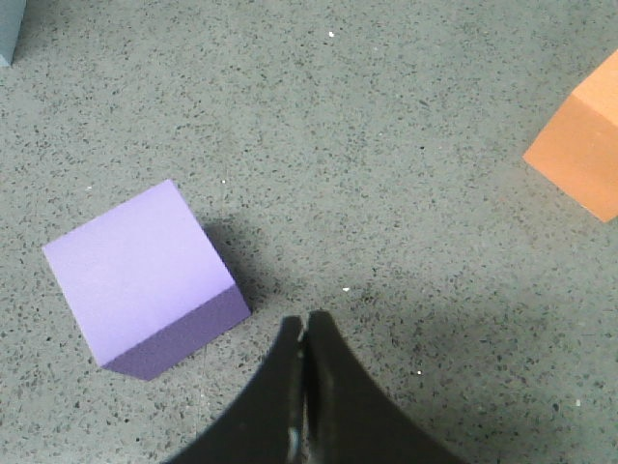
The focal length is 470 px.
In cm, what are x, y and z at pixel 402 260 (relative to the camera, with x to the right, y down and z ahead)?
(5.3, 2.2, 26.3)

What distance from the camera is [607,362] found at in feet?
0.794

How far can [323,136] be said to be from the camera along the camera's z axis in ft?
0.969

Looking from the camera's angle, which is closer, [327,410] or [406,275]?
[327,410]

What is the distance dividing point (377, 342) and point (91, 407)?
145mm

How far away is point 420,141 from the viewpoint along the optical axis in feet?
0.964

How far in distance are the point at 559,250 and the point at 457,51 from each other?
147 mm

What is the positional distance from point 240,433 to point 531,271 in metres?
0.233

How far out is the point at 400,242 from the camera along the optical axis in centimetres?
26.8

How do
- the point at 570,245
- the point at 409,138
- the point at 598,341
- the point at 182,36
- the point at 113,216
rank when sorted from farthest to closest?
1. the point at 182,36
2. the point at 409,138
3. the point at 570,245
4. the point at 598,341
5. the point at 113,216

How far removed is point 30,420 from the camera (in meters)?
0.231

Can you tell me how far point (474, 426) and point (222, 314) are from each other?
0.434 ft

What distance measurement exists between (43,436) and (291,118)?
0.216 m

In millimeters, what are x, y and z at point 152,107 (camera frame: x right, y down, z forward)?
(-98, -72, 303)

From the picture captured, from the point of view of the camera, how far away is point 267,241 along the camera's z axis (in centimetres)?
26.8

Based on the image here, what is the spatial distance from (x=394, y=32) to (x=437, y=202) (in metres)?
0.130

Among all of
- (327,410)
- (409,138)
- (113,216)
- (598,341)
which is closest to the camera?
(327,410)

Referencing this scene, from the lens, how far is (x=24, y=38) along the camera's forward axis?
1.069ft

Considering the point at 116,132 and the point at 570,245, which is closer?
the point at 570,245

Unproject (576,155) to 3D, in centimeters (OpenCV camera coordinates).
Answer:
(14.5, -3.5, 25.6)

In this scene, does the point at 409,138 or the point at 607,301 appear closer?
the point at 607,301

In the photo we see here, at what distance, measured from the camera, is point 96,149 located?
0.291 meters

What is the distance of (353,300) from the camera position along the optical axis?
25.5 cm
